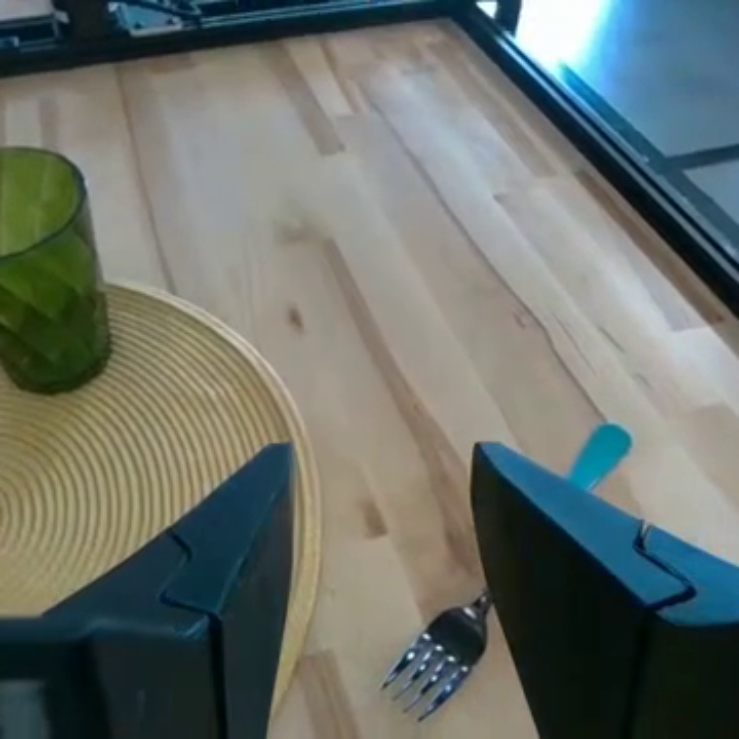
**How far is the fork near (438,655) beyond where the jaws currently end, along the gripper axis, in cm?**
13.8 cm

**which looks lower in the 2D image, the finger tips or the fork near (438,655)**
the fork near (438,655)

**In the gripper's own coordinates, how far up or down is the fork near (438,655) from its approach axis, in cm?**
17.1 cm down

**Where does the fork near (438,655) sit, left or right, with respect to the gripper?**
right

